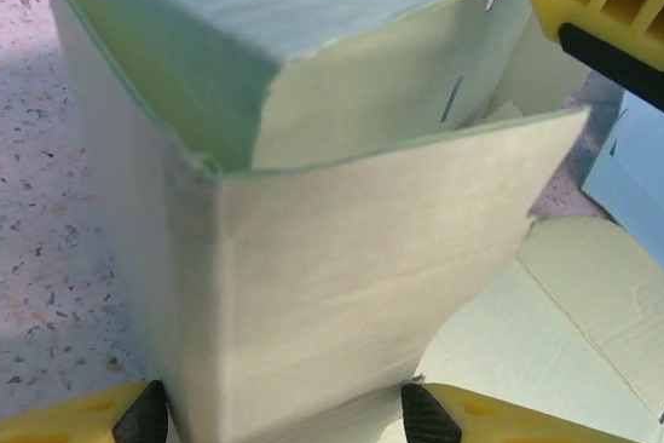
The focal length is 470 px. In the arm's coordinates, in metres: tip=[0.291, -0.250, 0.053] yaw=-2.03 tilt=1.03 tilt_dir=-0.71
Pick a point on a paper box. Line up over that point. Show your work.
Paper box: at (293, 289)
Going straight down, the gripper lands at: (286, 407)
Error right in the image ≈ -0.016 m
Error up in the image ≈ 0.008 m
Image right, in the arm's axes = (cos(yaw), sin(yaw)) = (cos(-2.03), sin(-2.03)) = (-0.443, -0.896)
Image up, in the arm's axes = (-sin(yaw), cos(yaw)) = (0.896, -0.443)
Move = error right × image right + error up × image up = -0.016 × (-0.443, -0.896) + 0.008 × (0.896, -0.443) = (0.014, 0.011) m
New position = tip + move = (0.291, -0.250) + (0.014, 0.011) = (0.305, -0.239) m
Length of the move = √(0.014² + 0.011²) = 0.018 m
Lined up already (within 0.02 m)? 0.018 < 0.02, so yes
